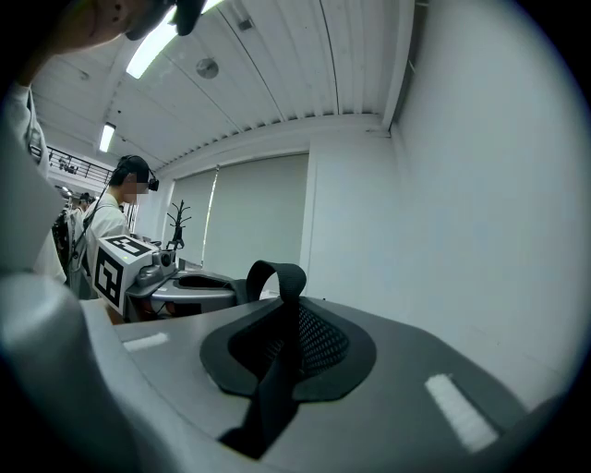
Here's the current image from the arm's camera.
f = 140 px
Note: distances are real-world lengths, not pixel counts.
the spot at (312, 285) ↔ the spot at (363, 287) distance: 53 cm
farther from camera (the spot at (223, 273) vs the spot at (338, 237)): the spot at (223, 273)
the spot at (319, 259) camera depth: 145 cm
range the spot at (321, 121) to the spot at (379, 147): 81 cm
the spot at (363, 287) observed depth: 128 cm
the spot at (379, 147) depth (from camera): 139 cm
